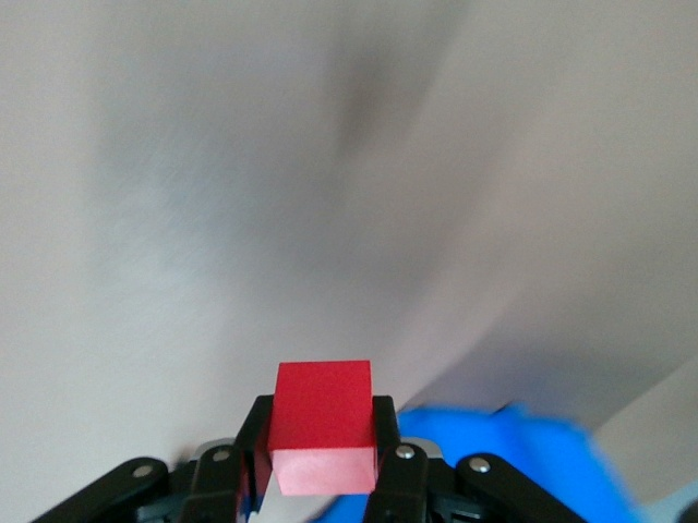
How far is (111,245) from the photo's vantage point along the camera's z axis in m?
0.257

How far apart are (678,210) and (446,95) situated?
0.217 metres

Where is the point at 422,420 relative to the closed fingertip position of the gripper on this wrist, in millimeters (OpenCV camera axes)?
(80, 95, 250)

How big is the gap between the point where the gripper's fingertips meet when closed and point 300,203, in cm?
13.7

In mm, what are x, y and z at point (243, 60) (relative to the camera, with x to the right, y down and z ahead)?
(-52, -98, 203)

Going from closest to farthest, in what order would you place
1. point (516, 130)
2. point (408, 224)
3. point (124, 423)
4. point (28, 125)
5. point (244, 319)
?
1. point (28, 125)
2. point (516, 130)
3. point (408, 224)
4. point (244, 319)
5. point (124, 423)

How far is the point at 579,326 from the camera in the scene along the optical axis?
0.387 m

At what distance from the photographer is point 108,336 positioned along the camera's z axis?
30.4 cm

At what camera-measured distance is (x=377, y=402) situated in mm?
149

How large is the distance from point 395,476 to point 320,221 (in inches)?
7.32

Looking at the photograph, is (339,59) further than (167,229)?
No

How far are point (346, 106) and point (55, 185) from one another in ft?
0.538

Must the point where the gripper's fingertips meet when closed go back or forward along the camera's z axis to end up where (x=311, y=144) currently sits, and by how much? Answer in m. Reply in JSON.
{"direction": "forward", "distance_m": 0.072}

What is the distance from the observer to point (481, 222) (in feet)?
0.954

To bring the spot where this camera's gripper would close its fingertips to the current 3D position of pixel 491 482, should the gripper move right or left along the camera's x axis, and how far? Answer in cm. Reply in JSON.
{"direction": "right", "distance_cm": 4.4}

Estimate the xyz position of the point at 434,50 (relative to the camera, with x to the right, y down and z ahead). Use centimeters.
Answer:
(4.2, -10.8, 21.4)

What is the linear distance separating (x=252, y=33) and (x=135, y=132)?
7.9 cm

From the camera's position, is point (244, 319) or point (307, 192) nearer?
point (307, 192)

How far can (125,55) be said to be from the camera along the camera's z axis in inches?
7.62

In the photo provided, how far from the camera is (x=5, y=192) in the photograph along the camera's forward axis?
8.89 inches

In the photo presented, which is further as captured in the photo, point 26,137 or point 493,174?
point 493,174

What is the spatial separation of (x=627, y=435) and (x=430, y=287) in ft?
1.461

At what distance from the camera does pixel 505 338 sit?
379 mm

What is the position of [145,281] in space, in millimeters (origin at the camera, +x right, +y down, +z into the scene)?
(-136, 12, 278)

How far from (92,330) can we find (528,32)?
0.333m

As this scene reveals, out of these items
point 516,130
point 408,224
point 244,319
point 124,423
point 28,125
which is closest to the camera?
point 28,125

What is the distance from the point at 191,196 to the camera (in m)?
0.245
